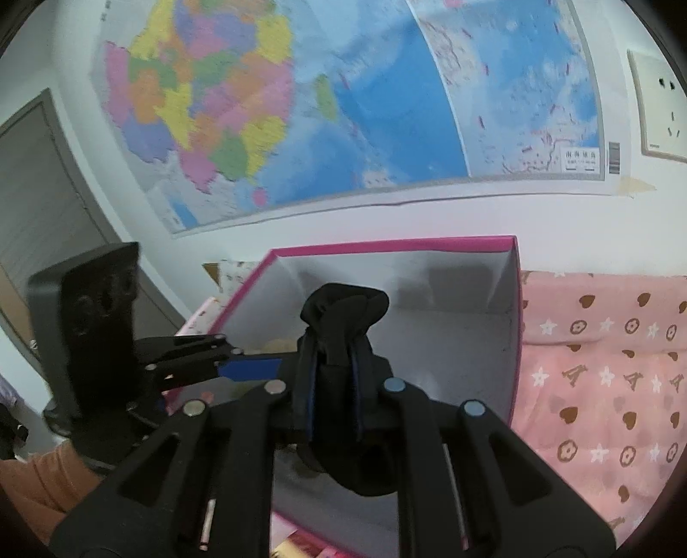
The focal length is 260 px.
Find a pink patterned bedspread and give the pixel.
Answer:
[601,386]

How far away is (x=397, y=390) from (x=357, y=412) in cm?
1.4

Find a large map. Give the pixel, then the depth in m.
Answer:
(344, 107), 0.207 m

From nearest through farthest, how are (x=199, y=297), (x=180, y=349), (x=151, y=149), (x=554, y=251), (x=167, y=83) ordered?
(x=180, y=349)
(x=554, y=251)
(x=167, y=83)
(x=151, y=149)
(x=199, y=297)

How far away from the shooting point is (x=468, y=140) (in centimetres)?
17.4

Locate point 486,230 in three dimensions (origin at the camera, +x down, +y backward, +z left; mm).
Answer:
(-37, -223, -148)

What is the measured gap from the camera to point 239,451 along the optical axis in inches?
1.97

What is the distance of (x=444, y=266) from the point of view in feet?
0.759

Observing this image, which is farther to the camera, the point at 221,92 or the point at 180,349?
the point at 221,92

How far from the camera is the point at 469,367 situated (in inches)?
8.57

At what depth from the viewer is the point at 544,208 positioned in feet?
0.565

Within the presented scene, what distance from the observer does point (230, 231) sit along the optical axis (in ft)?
1.544

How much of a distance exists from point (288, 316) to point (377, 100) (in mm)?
297

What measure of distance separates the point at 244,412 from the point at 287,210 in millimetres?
312

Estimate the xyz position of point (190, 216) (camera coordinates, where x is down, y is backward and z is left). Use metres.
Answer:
(-0.118, -0.525, 0.319)

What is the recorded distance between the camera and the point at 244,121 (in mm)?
271

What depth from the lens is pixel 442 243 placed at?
0.214 m

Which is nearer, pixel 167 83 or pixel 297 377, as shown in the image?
pixel 297 377

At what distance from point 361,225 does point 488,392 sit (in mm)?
226
